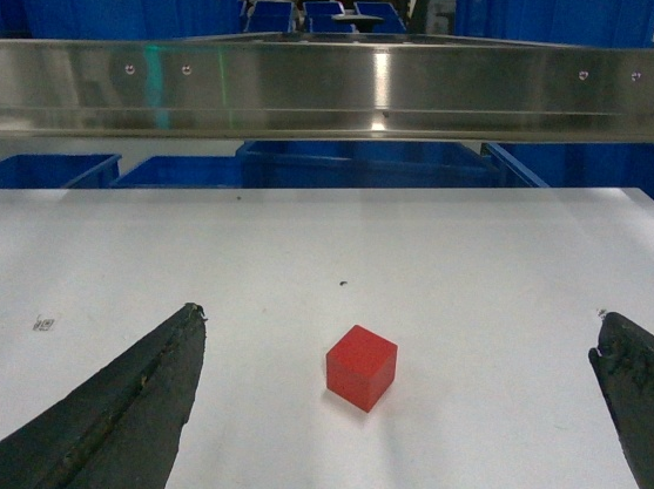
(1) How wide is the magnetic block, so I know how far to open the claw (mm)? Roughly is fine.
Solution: 49 millimeters
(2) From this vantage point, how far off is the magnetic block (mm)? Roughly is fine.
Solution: 301 millimeters
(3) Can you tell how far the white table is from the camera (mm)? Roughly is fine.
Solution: 452 millimeters
